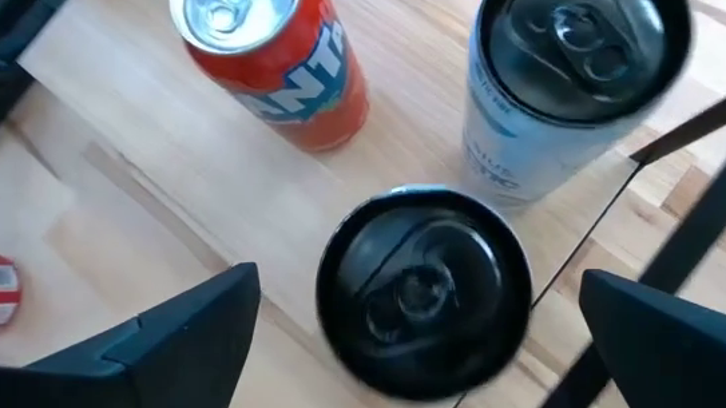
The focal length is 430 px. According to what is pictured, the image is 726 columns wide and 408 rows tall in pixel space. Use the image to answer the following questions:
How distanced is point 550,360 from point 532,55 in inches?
9.27

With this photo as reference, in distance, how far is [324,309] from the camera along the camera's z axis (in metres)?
0.117

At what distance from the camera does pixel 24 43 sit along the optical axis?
0.387 meters

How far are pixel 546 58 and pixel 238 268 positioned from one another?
0.095 metres

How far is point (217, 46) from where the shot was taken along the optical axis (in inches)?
6.92

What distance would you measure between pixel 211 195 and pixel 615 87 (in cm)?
26.3

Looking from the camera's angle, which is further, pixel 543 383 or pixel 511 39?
pixel 543 383

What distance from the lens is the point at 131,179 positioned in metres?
0.372

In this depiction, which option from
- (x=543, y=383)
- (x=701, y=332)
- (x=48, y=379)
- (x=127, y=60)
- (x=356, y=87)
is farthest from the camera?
(x=127, y=60)

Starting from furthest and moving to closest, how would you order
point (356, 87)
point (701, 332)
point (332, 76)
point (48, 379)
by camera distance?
point (356, 87) → point (332, 76) → point (701, 332) → point (48, 379)

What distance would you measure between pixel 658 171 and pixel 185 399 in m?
0.319

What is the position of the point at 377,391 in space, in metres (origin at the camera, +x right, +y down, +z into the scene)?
(0.004, 0.048, 0.111)

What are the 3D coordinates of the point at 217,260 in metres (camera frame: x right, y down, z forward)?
(-0.112, 0.044, 0.345)

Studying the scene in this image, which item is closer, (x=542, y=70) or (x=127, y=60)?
(x=542, y=70)

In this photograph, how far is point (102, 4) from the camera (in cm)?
35.0

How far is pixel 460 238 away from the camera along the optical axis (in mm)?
113

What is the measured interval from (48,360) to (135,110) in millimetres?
309

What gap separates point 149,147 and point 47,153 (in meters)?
0.136

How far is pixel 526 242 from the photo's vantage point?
0.254 m

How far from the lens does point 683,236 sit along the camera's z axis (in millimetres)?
119

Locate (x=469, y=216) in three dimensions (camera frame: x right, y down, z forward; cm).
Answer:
(2.8, 0.3, 11.5)

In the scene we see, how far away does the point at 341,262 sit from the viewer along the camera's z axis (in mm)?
120

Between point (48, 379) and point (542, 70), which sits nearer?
point (48, 379)
